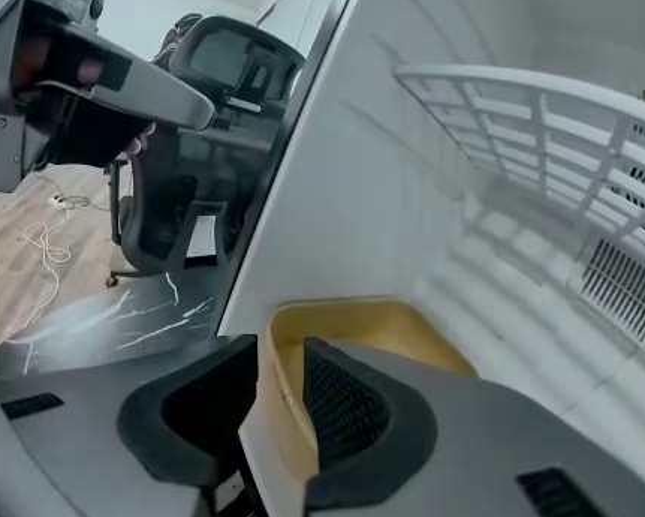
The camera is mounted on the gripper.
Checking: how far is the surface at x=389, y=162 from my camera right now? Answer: 14.1 cm
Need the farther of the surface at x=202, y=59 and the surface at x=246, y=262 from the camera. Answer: The surface at x=202, y=59
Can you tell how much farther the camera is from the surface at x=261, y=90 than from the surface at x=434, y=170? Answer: 27.9 cm
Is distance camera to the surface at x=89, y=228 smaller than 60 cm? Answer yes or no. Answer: No
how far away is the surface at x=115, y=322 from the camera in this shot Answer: 20.2 cm
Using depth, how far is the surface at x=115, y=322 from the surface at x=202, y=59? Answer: 56.5 cm
